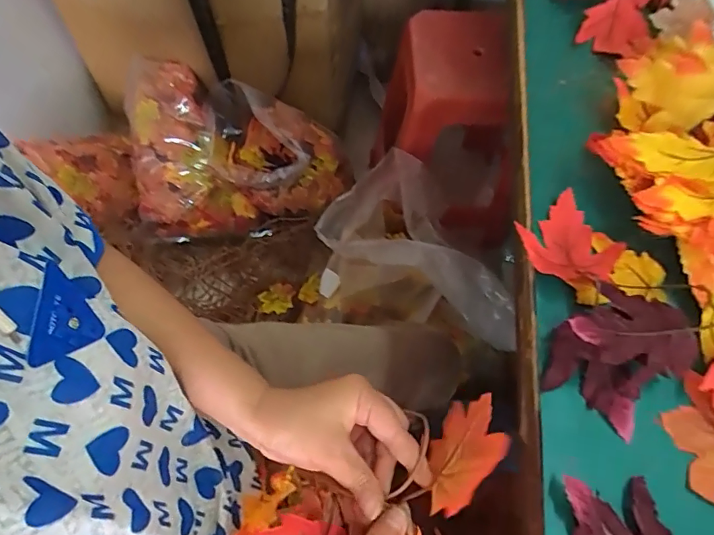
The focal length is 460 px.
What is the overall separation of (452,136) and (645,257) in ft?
3.674

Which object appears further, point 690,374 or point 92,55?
point 92,55

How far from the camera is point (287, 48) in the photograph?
0.992 m

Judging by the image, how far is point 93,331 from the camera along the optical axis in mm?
269

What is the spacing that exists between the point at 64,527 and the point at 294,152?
2.861ft

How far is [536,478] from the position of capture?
1.059 ft

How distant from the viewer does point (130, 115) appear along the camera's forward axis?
3.518ft

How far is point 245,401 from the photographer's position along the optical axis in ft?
1.094

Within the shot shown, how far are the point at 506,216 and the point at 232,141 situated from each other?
71.9 centimetres

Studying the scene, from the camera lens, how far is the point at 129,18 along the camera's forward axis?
3.395 ft

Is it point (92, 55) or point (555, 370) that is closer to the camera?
point (555, 370)

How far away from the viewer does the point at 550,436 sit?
33.3 cm

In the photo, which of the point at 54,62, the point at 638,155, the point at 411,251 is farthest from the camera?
the point at 54,62

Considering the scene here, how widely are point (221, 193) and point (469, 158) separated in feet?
2.676

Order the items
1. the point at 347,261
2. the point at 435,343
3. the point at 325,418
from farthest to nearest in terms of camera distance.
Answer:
the point at 347,261 > the point at 435,343 > the point at 325,418

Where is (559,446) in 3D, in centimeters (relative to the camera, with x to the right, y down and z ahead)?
(14.6, 13.0, 33.0)

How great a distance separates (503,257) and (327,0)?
75.4cm

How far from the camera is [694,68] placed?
419mm

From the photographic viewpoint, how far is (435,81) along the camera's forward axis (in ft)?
3.448

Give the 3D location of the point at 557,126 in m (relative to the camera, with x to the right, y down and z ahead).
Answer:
(0.240, -0.170, 0.548)

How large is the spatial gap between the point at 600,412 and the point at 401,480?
0.513 feet

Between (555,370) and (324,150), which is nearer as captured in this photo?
(555,370)

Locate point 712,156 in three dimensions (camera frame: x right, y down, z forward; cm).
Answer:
(30.9, -9.7, 39.8)
